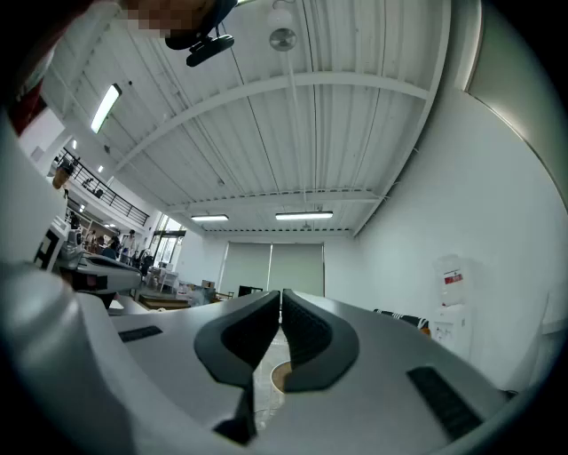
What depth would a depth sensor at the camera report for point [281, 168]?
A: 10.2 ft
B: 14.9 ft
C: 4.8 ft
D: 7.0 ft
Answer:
D: 7.0 ft
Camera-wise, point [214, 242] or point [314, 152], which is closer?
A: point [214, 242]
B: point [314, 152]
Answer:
B: point [314, 152]
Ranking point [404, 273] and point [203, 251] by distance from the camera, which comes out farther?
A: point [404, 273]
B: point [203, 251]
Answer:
B: point [203, 251]
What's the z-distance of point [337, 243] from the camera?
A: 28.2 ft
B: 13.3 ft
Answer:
B: 13.3 ft
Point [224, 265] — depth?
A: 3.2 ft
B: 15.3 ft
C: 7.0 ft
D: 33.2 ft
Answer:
B: 15.3 ft
